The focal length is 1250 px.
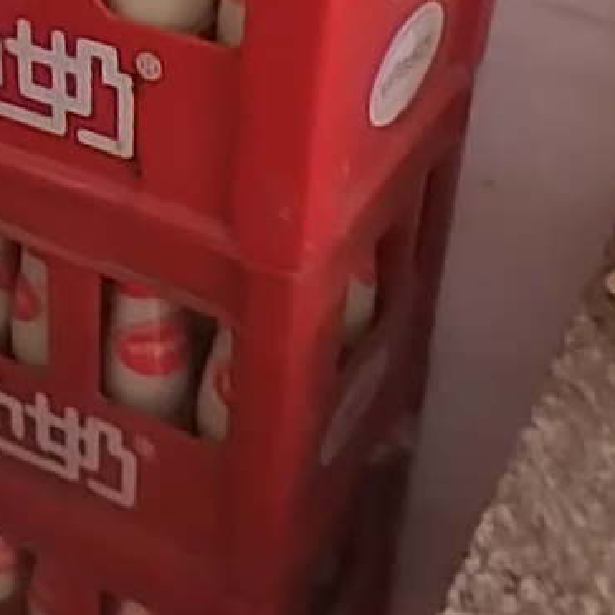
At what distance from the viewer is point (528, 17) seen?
0.808m

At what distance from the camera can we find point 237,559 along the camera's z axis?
29.61 inches

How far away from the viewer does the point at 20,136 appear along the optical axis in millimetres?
655

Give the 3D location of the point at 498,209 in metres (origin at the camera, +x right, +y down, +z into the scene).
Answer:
(0.132, -0.069, 0.879)

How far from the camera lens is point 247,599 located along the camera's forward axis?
2.500 ft

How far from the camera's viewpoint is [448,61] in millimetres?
748

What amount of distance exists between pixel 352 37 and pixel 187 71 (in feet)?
0.275

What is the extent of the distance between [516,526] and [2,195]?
33.8 cm

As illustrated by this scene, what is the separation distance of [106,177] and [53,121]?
40 millimetres

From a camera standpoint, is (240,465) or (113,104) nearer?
(113,104)

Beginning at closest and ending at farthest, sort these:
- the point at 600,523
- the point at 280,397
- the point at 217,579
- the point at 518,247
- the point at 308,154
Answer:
the point at 600,523
the point at 308,154
the point at 280,397
the point at 217,579
the point at 518,247

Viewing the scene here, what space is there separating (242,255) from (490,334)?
0.328 m

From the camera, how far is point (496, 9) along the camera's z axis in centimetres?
80.4

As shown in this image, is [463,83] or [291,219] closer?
[291,219]

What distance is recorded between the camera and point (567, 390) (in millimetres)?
582

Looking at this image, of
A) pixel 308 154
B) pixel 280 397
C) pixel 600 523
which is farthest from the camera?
pixel 280 397

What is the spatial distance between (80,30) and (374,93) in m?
0.153

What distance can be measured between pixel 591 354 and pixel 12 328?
35.5cm

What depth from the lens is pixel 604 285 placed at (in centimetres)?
63.0

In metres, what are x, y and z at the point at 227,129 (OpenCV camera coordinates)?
(-0.038, -0.085, 0.593)

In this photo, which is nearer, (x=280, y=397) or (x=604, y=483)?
(x=604, y=483)

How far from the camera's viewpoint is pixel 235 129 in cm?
58.9

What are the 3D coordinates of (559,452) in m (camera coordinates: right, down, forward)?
(0.105, 0.059, 0.539)
